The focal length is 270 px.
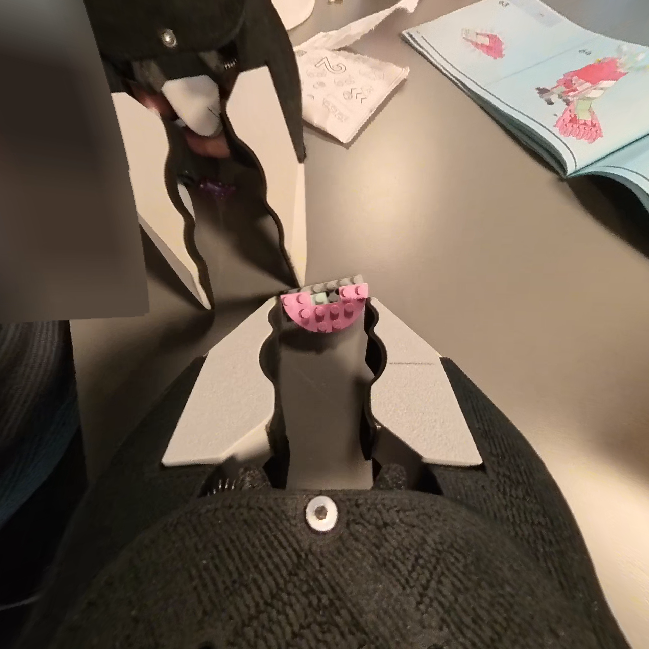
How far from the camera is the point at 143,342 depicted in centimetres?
16.2

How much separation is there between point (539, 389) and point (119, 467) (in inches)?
6.95

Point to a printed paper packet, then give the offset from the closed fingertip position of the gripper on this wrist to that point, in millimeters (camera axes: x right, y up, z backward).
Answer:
(351, 88), offset (22, 173, -62)

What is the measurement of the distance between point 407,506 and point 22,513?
332mm

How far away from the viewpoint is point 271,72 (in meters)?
0.12

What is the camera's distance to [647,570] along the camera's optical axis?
0.375 ft

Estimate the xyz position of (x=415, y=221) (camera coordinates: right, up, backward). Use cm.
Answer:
(6.0, 6.8, -17.9)

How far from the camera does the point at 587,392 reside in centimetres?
13.9

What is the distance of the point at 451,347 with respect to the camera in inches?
5.93

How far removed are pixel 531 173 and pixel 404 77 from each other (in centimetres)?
13.0

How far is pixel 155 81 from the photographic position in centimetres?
12.1

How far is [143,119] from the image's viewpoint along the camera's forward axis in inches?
4.70

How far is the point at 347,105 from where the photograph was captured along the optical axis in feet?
0.69

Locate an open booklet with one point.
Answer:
(526, 88)

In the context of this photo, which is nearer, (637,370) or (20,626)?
(637,370)

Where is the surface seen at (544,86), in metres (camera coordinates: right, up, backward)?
(0.166, 0.179, -0.206)

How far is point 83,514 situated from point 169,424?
22 millimetres

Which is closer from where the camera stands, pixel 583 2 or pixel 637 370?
pixel 637 370

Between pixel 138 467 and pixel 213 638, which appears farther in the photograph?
pixel 138 467
